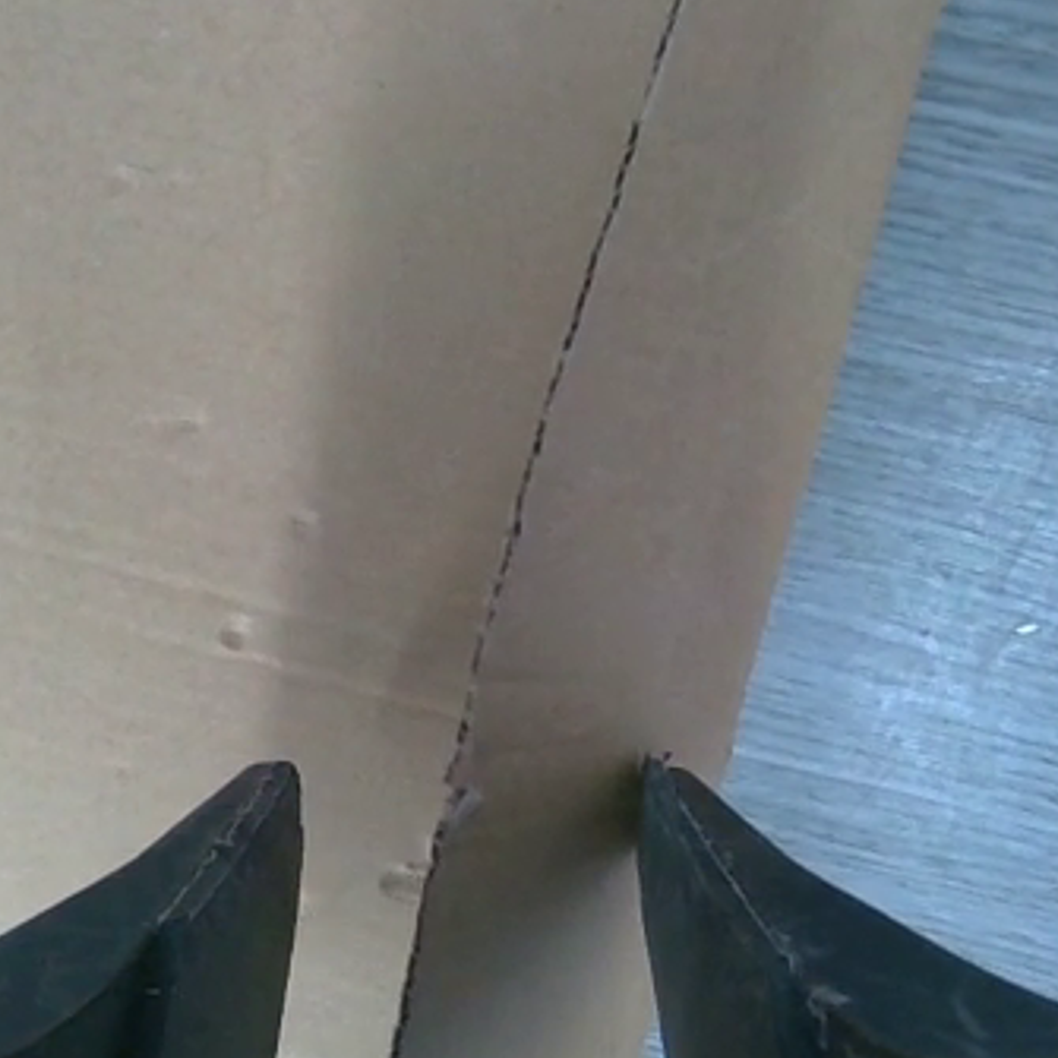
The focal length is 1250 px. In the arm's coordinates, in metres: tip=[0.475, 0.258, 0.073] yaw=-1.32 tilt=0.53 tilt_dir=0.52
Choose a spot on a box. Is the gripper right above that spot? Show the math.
Box: at (118, 333)
Going straight down, the gripper lands at: (457, 782)
Offset right in the picture: about -0.048 m
Offset up in the picture: about 0.050 m
Picture right, in the arm's axes = (cos(yaw), sin(yaw)) = (cos(-1.32), sin(-1.32)) = (0.248, -0.969)
Picture up, in the arm's axes = (-sin(yaw), cos(yaw)) = (0.969, 0.248)
Move = offset right * picture right + offset up * picture up = -0.048 * (0.248, -0.969) + 0.050 * (0.969, 0.248) = (0.037, 0.059) m
Goal = tip + move = (0.475, 0.258) + (0.037, 0.059) = (0.512, 0.317) m
Length of the move = sqrt(0.037^2 + 0.059^2) = 0.070 m
Lined up (within 0.02 m)? 0.070 >= 0.02, so no
